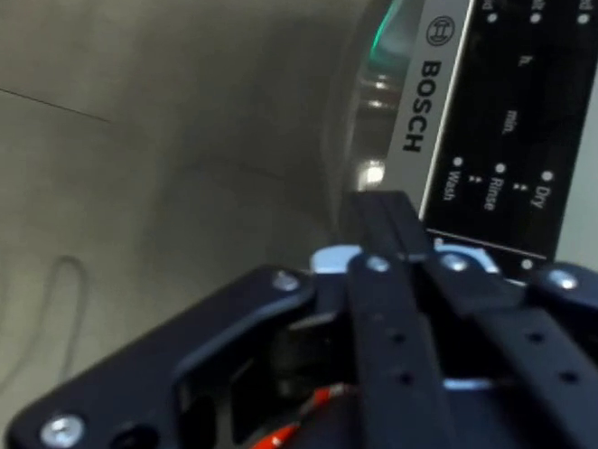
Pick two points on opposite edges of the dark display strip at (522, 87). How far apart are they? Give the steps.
True size ~ 4.7 cm
Opposite edges: (457, 73), (587, 102)
Apparent size = sqrt((587 - 457)**2 + (102 - 73)**2) = 133 px
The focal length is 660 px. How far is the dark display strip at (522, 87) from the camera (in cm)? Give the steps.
Distance from the camera = focal length * true size / apparent size = 660 * 4.7 / 133 = 23.3 cm
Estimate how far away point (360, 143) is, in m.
0.290
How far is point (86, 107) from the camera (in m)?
0.507
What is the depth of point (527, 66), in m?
0.231
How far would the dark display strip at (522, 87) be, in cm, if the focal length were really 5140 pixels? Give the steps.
Distance from the camera = focal length * true size / apparent size = 5140 * 4.7 / 133 = 181.6 cm
